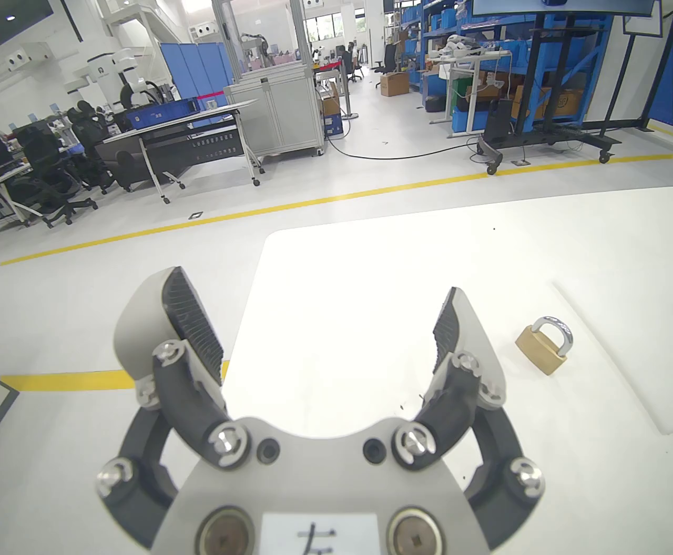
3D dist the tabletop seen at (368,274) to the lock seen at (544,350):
23.0 cm
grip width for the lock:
5.2 cm
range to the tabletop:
39.4 cm
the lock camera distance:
24.5 cm
